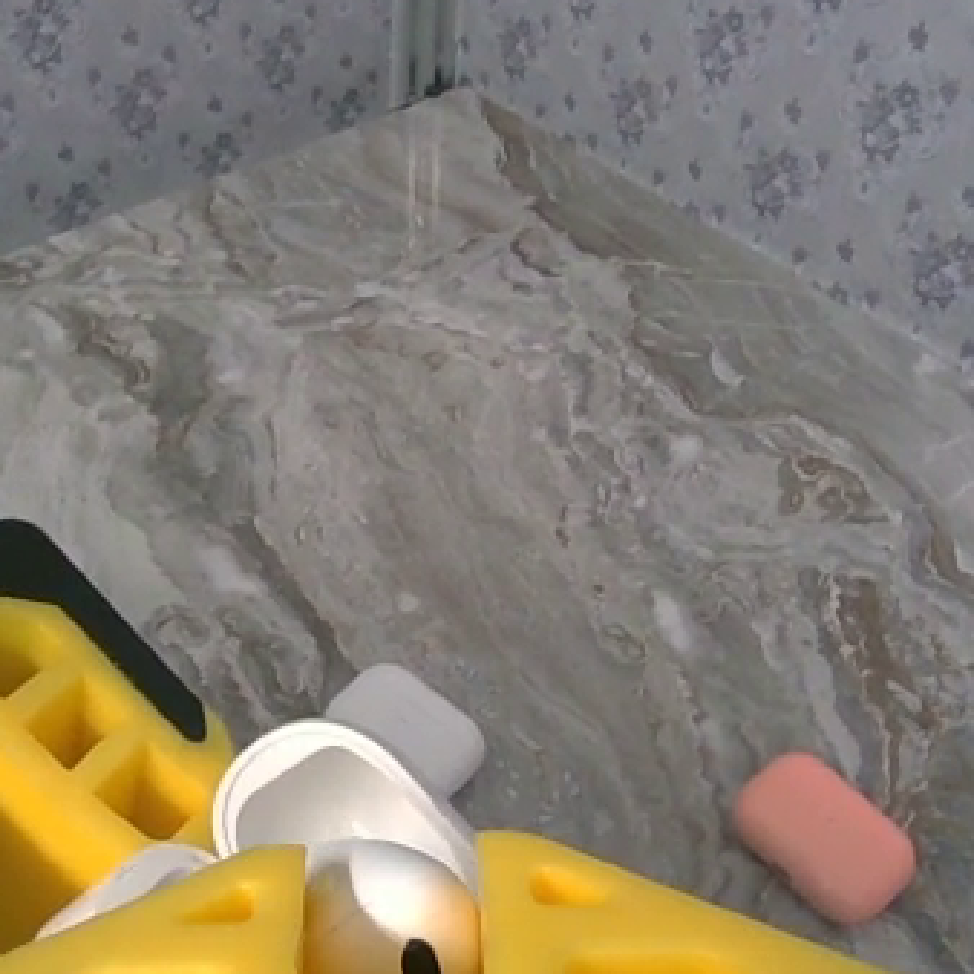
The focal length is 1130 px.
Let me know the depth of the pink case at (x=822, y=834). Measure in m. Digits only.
0.395
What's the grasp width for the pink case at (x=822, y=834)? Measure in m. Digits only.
0.041
